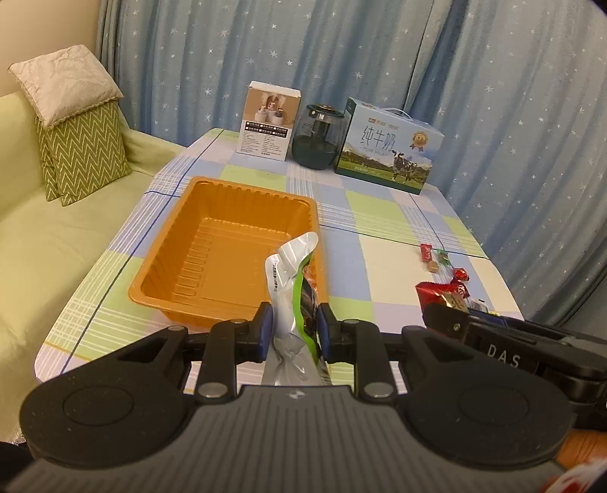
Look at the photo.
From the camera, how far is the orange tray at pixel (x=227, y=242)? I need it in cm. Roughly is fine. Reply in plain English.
It's about 44 cm away.
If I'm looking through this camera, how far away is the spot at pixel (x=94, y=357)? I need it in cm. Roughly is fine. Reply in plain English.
24 cm.
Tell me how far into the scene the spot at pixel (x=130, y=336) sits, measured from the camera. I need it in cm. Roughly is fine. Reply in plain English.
It's roughly 27 cm from the lens.
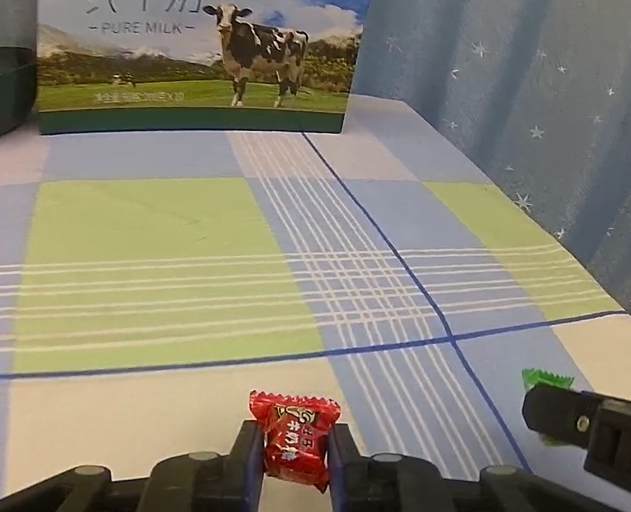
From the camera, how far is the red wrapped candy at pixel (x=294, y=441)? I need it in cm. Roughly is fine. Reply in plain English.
It's about 14 cm away.
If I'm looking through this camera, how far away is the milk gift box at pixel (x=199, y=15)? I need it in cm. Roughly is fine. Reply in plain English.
38 cm.
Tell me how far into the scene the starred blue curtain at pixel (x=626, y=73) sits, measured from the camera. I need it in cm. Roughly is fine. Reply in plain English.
It's roughly 63 cm from the lens.
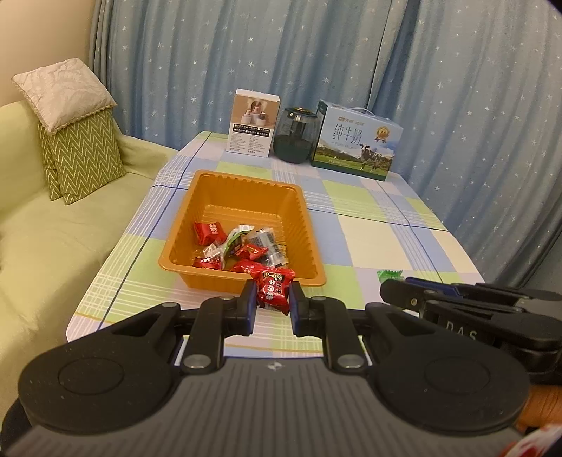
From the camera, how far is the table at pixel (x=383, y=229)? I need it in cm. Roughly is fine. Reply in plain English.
It's about 60 cm away.
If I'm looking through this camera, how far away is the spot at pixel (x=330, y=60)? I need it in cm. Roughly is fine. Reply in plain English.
91 cm.
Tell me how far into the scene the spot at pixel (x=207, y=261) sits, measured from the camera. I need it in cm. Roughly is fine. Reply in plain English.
It's roughly 37 cm from the lens.
